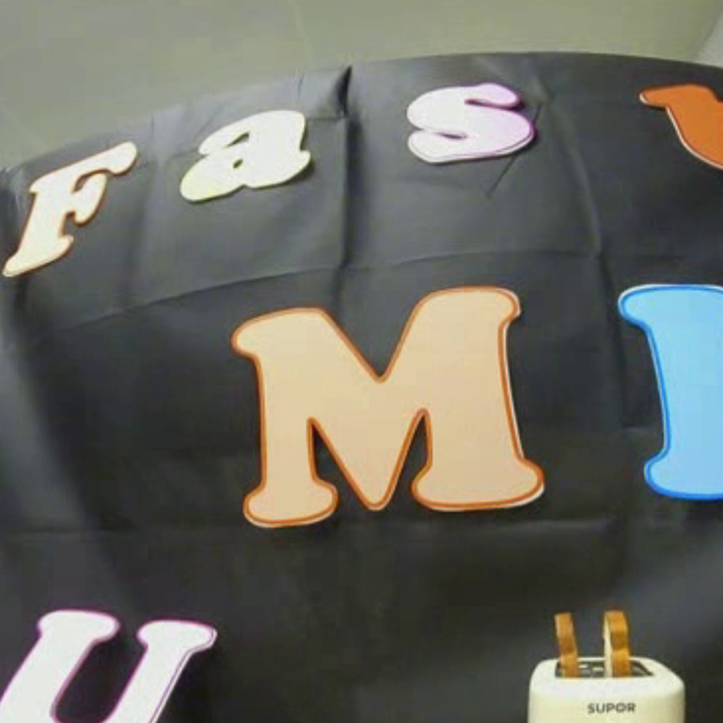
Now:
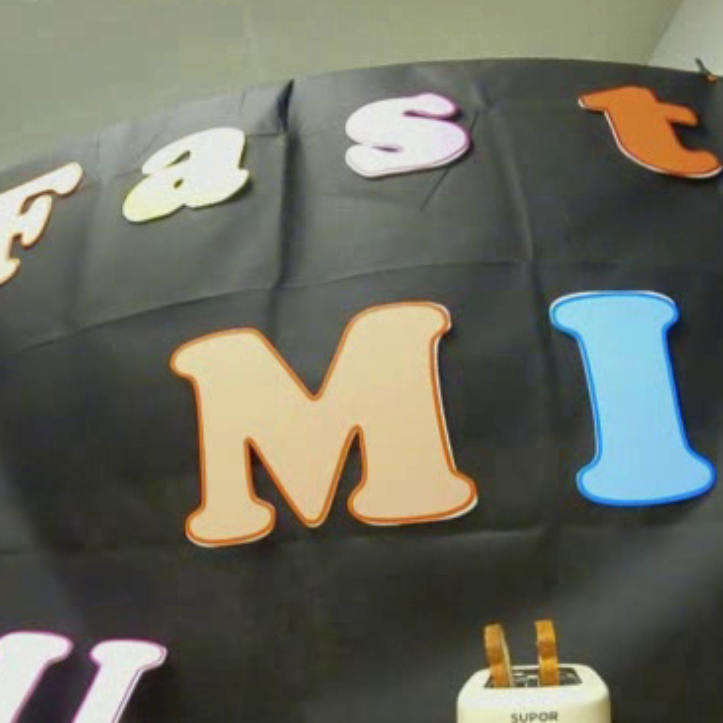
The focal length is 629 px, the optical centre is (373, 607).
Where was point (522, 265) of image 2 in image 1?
[590, 255]
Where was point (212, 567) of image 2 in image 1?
[268, 550]
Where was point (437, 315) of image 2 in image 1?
[506, 301]
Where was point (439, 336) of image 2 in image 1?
[508, 323]
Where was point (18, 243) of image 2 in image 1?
[72, 221]
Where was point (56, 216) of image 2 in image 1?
[111, 194]
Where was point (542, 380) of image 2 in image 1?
[610, 370]
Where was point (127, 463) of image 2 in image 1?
[182, 441]
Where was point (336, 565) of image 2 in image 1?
[398, 551]
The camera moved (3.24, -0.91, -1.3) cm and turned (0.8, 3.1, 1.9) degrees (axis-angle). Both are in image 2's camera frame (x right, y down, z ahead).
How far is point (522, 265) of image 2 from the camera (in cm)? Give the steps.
Same point in image 1: (590, 255)
Lens distortion: too large to triangulate
Depth: about 71.5 cm
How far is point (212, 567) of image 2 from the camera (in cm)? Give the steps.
Same point in image 1: (268, 550)
Lens distortion: too large to triangulate
Depth: about 82.6 cm
